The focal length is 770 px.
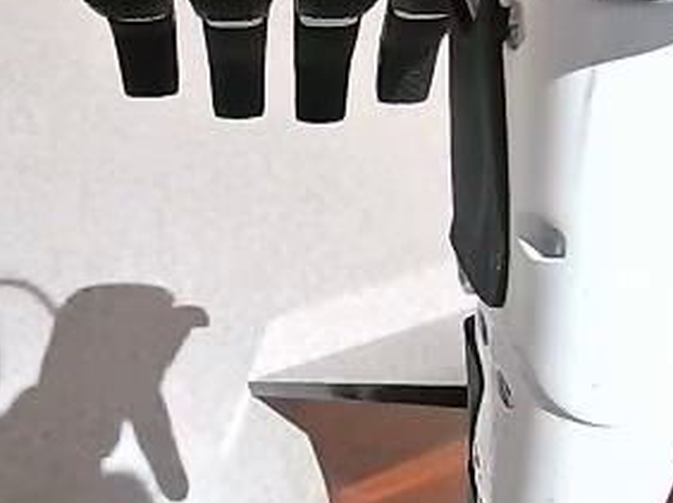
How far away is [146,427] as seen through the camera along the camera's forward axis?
0.60m

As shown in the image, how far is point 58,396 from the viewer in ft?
1.95

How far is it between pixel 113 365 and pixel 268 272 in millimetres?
149

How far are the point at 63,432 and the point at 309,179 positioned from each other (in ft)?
0.97

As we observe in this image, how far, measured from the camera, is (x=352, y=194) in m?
0.72

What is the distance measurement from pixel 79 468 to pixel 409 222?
1.136 feet

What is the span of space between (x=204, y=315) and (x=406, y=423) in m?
0.19

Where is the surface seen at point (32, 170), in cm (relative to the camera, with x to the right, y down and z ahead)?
(-25.9, -6.9, 64.5)

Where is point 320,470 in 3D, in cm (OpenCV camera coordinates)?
(-1.3, 16.8, 62.8)

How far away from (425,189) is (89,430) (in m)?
0.36

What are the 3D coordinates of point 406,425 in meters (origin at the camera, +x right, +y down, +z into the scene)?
(0.056, 0.139, 0.655)

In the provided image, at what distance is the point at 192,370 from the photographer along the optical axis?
2.060 ft

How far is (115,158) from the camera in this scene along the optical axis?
66.8cm

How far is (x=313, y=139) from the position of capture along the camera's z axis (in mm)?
727

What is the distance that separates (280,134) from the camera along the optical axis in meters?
0.72

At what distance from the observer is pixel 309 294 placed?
2.217ft

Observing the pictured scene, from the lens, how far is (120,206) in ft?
2.15

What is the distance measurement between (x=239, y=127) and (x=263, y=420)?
0.861ft
